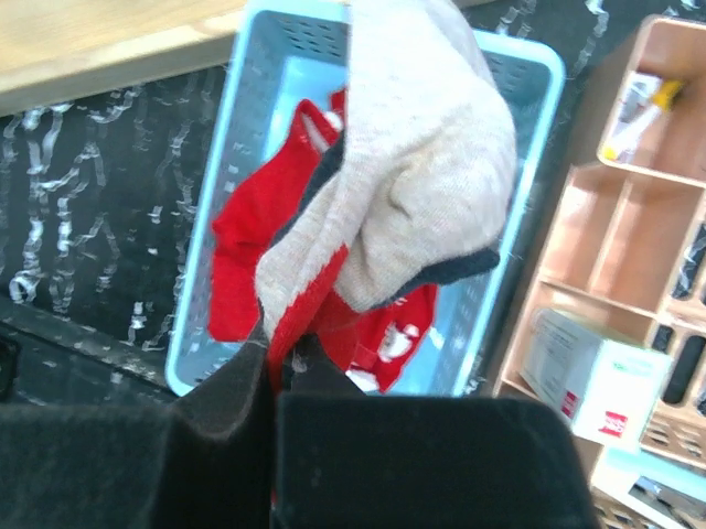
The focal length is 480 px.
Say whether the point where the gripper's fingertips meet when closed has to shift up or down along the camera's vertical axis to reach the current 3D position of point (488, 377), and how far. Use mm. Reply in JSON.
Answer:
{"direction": "down", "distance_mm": 74}

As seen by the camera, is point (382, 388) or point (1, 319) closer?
point (382, 388)

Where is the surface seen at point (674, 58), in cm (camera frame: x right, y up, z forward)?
(20.3, 13.1, 32.2)

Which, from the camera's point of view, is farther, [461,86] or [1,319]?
[1,319]

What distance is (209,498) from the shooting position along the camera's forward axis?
0.047m

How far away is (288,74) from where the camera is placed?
396 mm

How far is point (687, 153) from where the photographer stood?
0.324 metres

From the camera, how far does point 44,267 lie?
45.3 cm

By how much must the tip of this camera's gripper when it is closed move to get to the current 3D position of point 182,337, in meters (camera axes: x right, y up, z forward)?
(-0.108, -0.037, 0.206)

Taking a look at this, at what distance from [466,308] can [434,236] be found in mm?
253

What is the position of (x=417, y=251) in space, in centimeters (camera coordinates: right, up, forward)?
(1.6, 0.3, 11.9)

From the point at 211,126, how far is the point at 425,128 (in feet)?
1.135

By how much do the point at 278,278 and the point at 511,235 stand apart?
230mm

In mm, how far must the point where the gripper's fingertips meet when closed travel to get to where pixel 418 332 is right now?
264

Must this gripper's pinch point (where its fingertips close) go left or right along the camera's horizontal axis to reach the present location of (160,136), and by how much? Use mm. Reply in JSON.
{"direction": "left", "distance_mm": 154}

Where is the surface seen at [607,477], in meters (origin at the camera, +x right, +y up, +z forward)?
(0.190, -0.160, 0.372)

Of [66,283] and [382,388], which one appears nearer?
[382,388]

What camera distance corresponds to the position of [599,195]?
1.202ft

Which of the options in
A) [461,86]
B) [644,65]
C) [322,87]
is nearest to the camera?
[461,86]

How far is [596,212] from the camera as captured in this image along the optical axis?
364 millimetres

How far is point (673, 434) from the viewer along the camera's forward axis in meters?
0.356

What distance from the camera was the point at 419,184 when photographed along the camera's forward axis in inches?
4.50

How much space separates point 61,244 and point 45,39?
193 millimetres

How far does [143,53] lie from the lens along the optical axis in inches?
14.30

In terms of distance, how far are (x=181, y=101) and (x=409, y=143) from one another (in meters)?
0.366

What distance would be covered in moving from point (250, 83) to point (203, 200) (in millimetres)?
93

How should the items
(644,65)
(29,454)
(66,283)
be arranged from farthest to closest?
1. (66,283)
2. (644,65)
3. (29,454)
